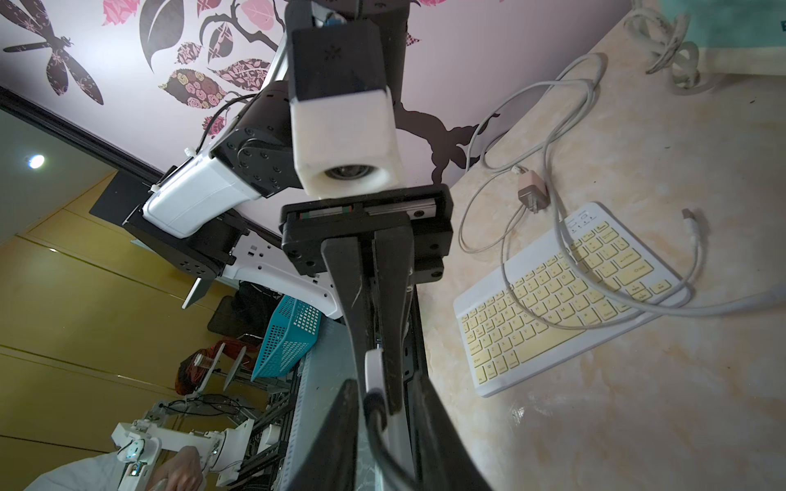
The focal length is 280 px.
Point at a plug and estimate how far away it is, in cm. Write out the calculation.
Location: (533, 193)
Opposite edges: (519, 176), (545, 207)
Apparent size = sqrt((545 - 519)^2 + (207 - 176)^2) = 40 px
Actual size ≈ 5.9 cm
Depth = focal length * actual size / apparent size = 280 * 5.9 / 40 = 41.3 cm
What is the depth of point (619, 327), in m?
0.280
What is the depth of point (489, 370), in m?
0.369
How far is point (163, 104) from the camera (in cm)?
59.8
